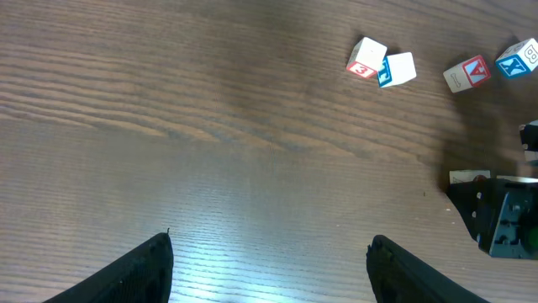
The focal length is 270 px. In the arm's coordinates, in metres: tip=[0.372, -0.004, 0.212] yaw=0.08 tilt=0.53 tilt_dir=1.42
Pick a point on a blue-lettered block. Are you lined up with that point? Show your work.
Blue-lettered block: at (513, 66)
Spot straight below the gripper: (244, 193)
Error right in the image ≈ 0.330 m
Error up in the image ≈ 0.157 m
Image right, in the arm's axes = (cos(yaw), sin(yaw)) = (cos(0.08), sin(0.08)) = (0.997, 0.080)
Image up, in the arm's axes = (-sin(yaw), cos(yaw)) = (-0.080, 0.997)
Move = error right * image right + error up * image up = 0.330 * (0.997, 0.080) + 0.157 * (-0.080, 0.997) = (0.316, 0.183) m
Target = tip + move = (0.372, -0.004) + (0.316, 0.183) = (0.688, 0.179) m
Length of the move = sqrt(0.316^2 + 0.183^2) = 0.365 m
Lined up (within 0.02 m)? 0.365 >= 0.02, so no
